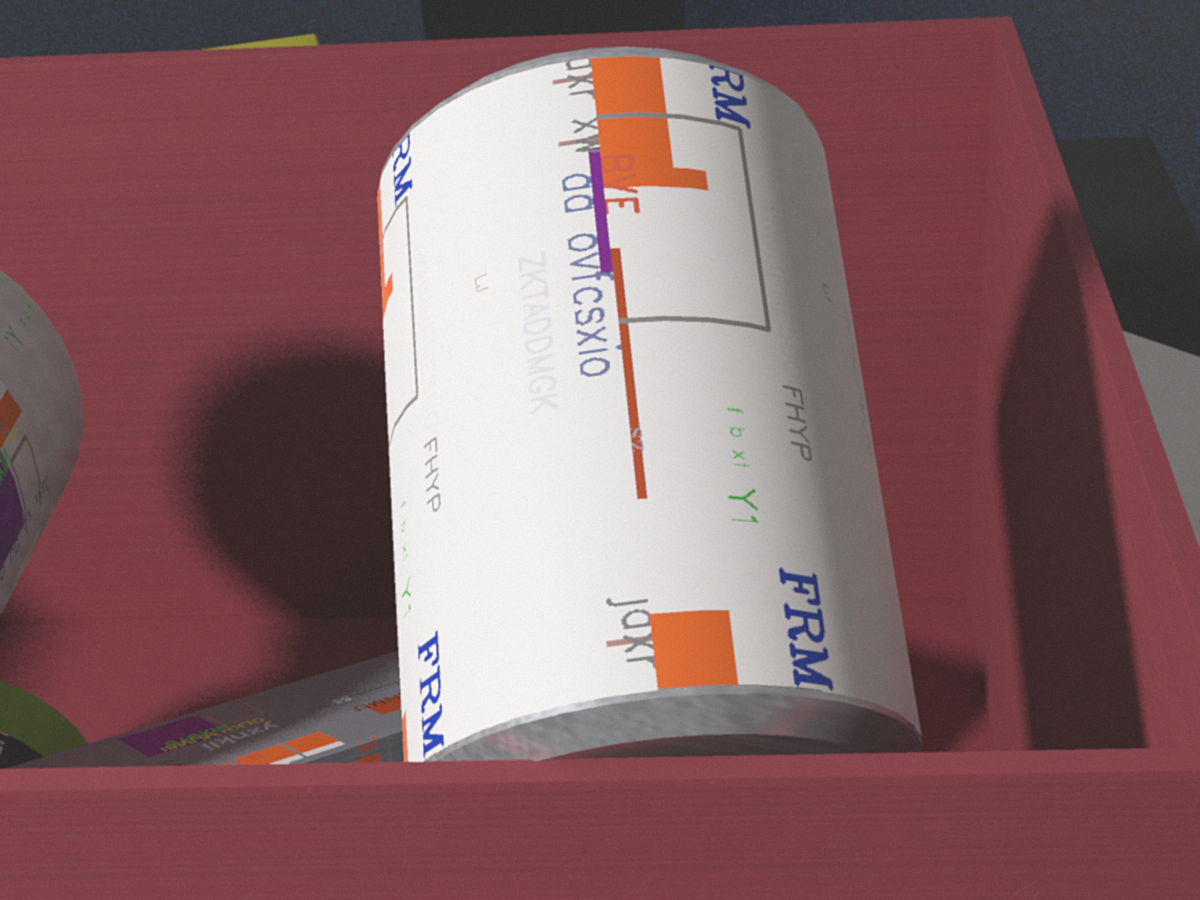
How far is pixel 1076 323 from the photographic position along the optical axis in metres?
0.372

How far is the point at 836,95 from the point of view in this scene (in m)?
0.483

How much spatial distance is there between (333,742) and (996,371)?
18.8cm

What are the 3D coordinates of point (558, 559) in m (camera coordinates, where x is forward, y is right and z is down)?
(0.272, -0.006, 0.015)

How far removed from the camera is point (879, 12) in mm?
2699

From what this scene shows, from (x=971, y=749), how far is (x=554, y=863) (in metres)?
0.261

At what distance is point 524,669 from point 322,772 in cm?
3.0

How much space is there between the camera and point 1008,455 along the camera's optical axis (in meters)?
0.469

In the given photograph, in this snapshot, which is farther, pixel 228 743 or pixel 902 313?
pixel 902 313

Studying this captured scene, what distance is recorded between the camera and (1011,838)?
265 millimetres

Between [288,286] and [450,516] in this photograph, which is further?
[288,286]

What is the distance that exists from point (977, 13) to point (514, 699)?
2.534 metres

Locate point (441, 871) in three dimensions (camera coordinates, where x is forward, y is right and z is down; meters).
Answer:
(0.272, -0.021, 0.056)

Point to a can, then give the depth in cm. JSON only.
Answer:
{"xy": [630, 426], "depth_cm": 27.8}

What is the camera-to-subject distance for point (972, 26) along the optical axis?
473mm

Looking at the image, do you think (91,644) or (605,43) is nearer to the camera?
(605,43)

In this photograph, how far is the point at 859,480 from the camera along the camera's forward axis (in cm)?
29.3

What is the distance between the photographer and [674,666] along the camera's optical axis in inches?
10.33
